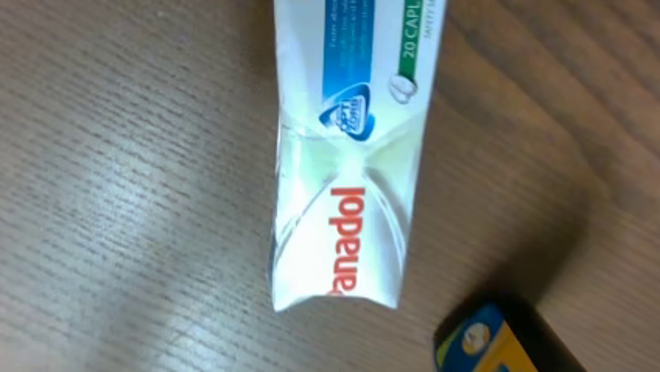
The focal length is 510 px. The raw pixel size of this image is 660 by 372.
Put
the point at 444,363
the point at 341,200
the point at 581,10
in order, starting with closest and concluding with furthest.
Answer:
the point at 341,200 < the point at 581,10 < the point at 444,363

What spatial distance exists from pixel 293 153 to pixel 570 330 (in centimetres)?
16.7

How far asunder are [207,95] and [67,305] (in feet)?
0.365

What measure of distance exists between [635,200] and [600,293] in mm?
46

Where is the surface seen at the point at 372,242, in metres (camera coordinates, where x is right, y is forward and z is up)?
(0.015, 0.177, -0.020)

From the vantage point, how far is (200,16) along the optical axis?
0.176m

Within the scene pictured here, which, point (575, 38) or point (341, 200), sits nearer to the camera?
point (341, 200)

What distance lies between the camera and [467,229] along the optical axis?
0.709 ft

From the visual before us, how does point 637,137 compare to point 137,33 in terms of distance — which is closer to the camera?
point 137,33

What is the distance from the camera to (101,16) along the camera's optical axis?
0.172 metres

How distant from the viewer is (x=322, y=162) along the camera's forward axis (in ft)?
0.534

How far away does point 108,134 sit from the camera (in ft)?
0.608

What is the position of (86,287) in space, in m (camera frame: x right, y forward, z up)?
(-0.104, 0.206, -0.043)

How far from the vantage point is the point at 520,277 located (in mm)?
227

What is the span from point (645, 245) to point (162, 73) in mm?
214

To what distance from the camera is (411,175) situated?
0.171 m

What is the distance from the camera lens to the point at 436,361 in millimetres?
224

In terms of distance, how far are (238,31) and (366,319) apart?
5.22 inches

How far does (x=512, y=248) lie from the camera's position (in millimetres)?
221

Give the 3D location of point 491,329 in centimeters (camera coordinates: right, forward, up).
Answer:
(6.6, 20.8, -5.9)

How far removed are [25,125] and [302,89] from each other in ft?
0.353

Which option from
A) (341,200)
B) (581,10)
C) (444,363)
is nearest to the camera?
(341,200)

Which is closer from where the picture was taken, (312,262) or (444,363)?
(312,262)
